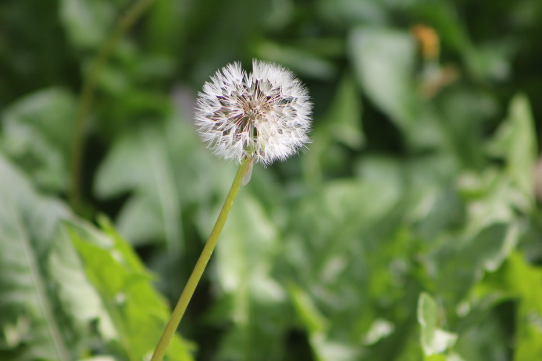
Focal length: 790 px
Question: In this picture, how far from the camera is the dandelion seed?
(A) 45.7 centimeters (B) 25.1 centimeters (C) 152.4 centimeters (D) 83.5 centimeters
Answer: (B) 25.1 centimeters

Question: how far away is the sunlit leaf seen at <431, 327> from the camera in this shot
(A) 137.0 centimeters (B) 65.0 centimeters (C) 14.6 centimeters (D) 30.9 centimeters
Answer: (D) 30.9 centimeters

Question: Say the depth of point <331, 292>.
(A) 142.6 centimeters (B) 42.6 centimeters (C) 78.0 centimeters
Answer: (B) 42.6 centimeters

